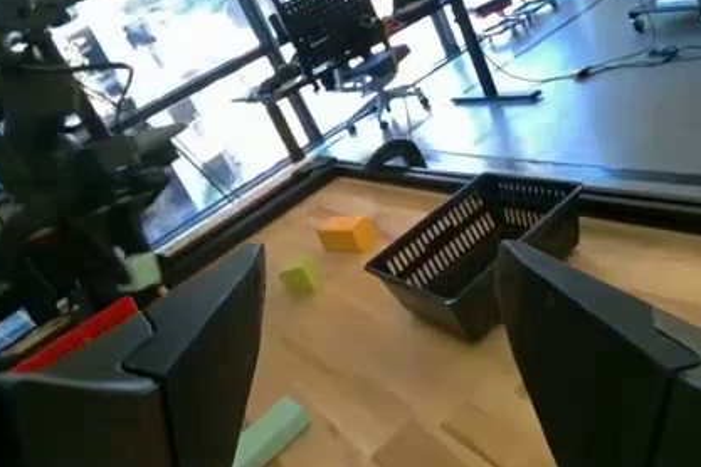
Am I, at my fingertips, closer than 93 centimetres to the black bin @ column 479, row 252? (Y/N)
Y

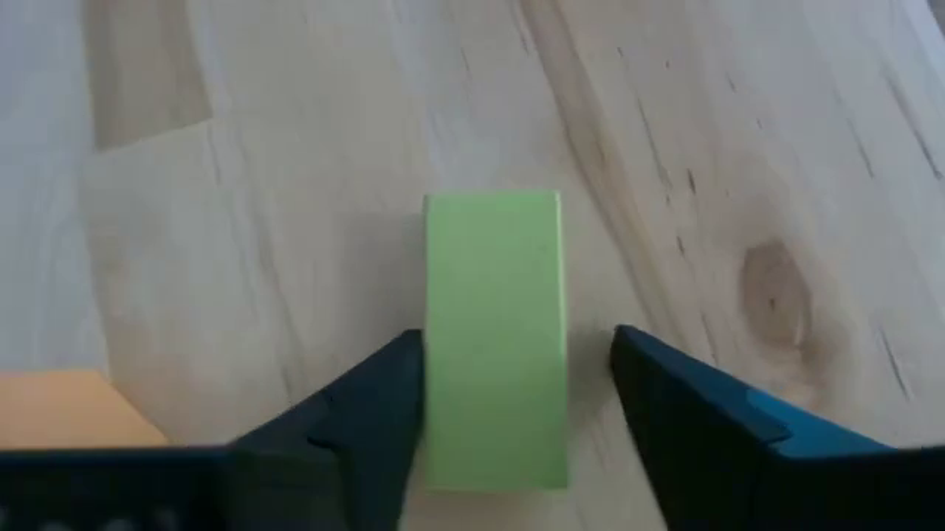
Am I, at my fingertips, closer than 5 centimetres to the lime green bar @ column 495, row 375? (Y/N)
Y

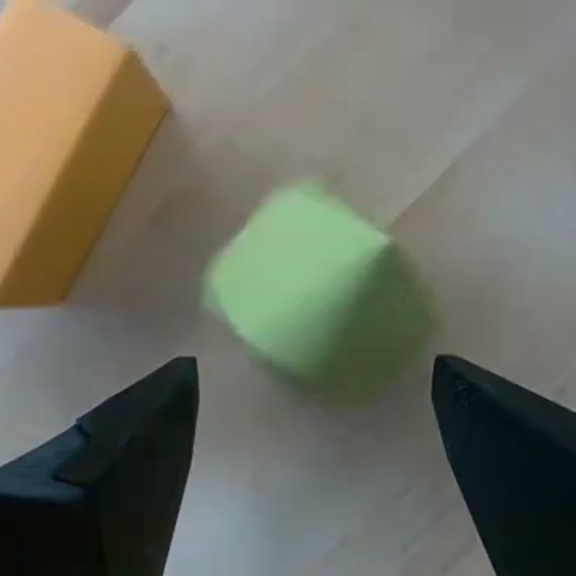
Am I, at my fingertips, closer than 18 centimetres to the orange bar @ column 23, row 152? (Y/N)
Y

